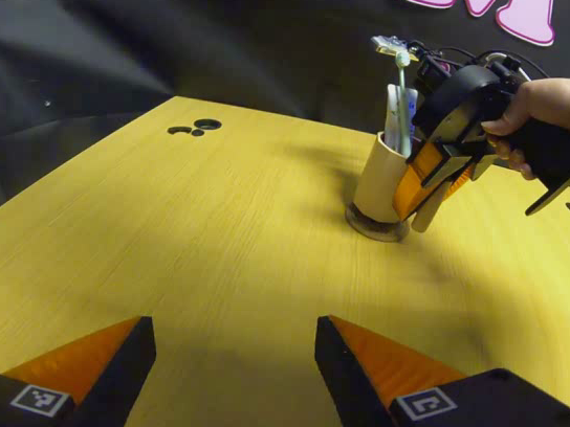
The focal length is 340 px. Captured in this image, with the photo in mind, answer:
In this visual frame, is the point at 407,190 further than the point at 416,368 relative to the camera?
Yes

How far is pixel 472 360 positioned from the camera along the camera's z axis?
0.823ft

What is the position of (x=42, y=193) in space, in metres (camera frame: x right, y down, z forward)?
(-0.315, -0.022, 0.356)

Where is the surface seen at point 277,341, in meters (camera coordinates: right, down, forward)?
(-0.003, 0.119, 0.255)

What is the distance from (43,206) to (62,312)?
0.184 metres

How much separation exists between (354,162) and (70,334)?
19.94 inches

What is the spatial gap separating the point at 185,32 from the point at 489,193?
69.1 cm

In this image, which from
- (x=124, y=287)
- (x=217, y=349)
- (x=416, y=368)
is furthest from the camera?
(x=124, y=287)

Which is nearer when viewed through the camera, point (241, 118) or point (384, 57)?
point (384, 57)

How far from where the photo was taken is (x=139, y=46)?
583 millimetres

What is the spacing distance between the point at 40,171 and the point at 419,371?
0.852 meters

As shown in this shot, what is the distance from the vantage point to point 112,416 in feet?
0.281

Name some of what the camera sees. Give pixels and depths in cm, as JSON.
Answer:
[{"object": "coaster", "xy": [373, 227], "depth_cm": 39.8}, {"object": "cup", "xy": [378, 176], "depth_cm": 37.5}, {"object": "desk", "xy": [200, 251], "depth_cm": 32.8}]

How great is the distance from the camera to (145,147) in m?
0.504

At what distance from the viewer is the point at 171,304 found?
0.268 metres

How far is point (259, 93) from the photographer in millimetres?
678

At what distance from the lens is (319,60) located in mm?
592

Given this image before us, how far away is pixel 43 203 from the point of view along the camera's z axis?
1.114ft
